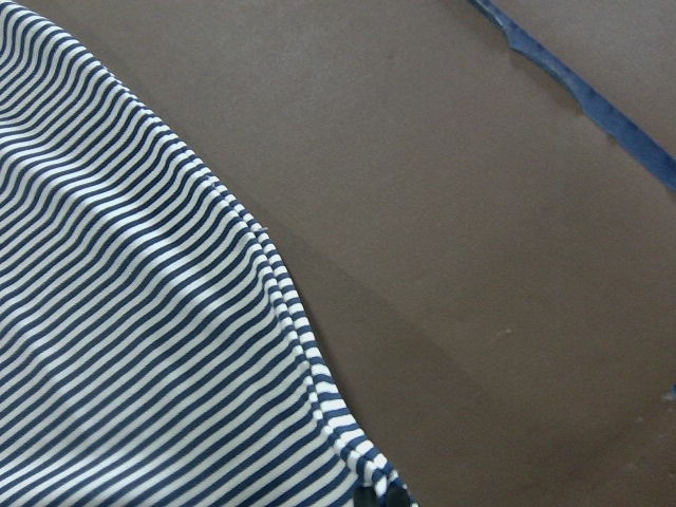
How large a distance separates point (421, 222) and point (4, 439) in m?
0.207

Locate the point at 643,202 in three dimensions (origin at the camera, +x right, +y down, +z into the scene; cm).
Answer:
(11.9, -1.9, 19.0)

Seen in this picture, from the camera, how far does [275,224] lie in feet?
0.708

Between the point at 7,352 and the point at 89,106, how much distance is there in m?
0.123

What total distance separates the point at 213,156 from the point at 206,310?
0.072 metres

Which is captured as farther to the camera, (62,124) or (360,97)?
(62,124)

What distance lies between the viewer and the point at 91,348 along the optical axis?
21.7 centimetres

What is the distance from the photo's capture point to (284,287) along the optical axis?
7.94 inches

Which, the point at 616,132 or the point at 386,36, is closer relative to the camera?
the point at 616,132

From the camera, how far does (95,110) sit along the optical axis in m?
0.240

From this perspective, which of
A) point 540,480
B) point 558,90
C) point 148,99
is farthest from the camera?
point 148,99

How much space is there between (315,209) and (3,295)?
0.155m

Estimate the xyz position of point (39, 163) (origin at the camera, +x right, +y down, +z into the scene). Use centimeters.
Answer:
(-14.5, -4.3, 23.5)

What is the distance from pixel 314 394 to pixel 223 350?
0.044 m

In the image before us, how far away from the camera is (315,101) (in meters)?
0.223

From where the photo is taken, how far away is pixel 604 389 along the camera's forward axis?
0.592 feet

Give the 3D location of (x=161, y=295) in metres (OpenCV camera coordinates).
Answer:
(-0.078, 0.019, 0.213)

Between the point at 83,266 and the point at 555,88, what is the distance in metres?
0.223

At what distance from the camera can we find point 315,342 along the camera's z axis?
0.638ft

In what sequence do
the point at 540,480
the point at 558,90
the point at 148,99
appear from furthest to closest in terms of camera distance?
1. the point at 148,99
2. the point at 558,90
3. the point at 540,480

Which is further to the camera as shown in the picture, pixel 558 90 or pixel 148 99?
pixel 148 99

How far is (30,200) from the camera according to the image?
0.236m

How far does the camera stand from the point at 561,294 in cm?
18.9
